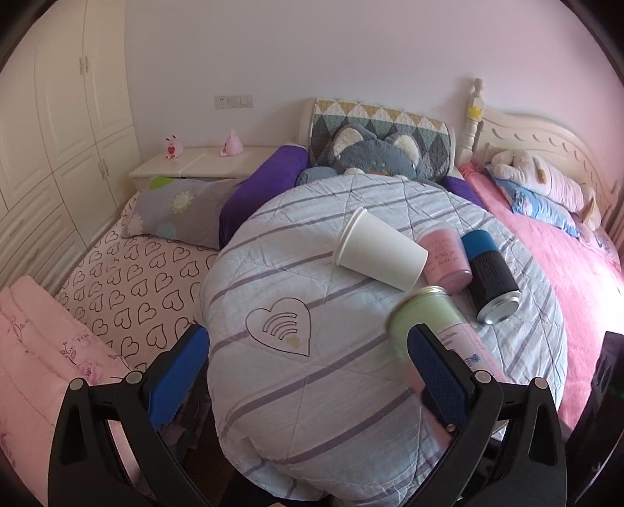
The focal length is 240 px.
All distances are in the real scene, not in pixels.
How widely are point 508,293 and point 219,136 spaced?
1567 mm

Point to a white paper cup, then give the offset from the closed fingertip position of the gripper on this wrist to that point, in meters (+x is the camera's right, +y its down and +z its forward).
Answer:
(378,249), offset (0.075, -0.042, 0.113)

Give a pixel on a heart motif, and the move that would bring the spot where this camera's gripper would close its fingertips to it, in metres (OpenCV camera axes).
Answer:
(280, 327), offset (-0.025, 0.034, 0.095)

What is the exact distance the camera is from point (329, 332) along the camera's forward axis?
8.83 inches

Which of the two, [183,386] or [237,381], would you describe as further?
[237,381]

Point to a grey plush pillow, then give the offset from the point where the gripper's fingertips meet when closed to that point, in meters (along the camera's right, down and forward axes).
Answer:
(374, 156), offset (0.271, -0.437, 0.749)

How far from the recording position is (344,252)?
25.1 centimetres

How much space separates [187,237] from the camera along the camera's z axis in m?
0.937

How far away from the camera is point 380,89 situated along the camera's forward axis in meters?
0.952

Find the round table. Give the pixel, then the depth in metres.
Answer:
[312,390], 0.182 metres

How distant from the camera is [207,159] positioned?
1.202 meters

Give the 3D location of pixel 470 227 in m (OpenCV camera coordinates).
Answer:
(0.305, -0.054, 0.373)

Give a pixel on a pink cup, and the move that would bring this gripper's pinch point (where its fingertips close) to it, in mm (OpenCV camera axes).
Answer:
(446, 257), offset (158, -34, 109)

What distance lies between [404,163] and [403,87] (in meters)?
0.475

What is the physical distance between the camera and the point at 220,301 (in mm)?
249

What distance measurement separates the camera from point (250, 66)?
98.1 cm

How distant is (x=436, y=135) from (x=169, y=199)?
4.188ft

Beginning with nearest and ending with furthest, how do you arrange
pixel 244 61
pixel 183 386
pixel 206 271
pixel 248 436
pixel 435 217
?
pixel 183 386 → pixel 248 436 → pixel 435 217 → pixel 206 271 → pixel 244 61

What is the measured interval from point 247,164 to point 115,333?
0.971m

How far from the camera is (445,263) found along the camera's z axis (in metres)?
0.237

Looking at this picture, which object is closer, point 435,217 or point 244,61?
point 435,217

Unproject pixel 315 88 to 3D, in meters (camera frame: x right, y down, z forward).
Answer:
(0.046, -0.870, 1.023)
